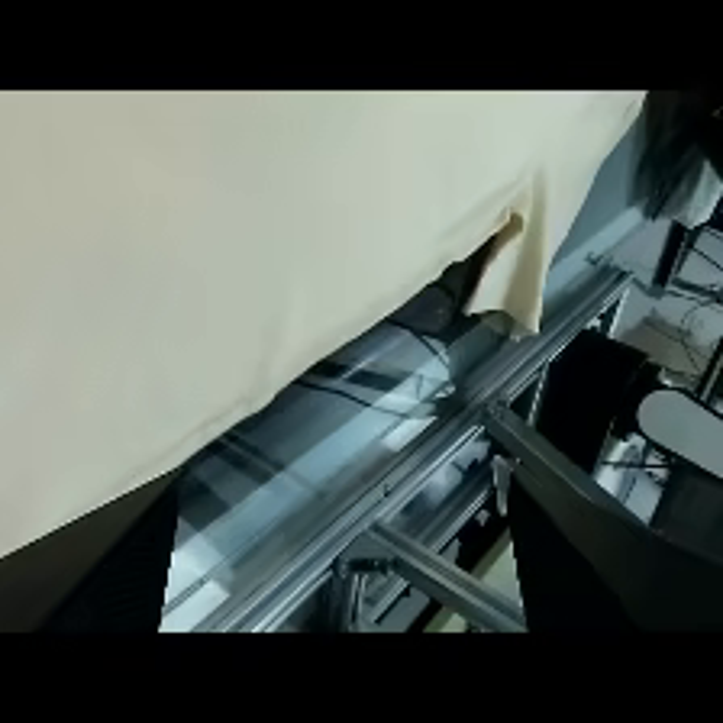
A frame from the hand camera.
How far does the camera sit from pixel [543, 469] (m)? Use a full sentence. The camera sees pixel [543, 469] at a depth of 0.605 meters.
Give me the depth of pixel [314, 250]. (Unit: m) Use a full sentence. From where the picture was taken, pixel [314, 250] is about 0.348 meters away.
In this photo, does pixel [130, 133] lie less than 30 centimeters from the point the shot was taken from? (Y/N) Y.
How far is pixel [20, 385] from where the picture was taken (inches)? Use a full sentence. From the viewpoint of this photo, pixel [20, 385] is 10.1 inches away.
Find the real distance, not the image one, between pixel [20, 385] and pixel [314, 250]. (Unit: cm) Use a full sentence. Pixel [20, 385] and pixel [314, 250] are 14.4 centimeters apart.
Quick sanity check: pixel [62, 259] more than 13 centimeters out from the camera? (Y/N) Y.
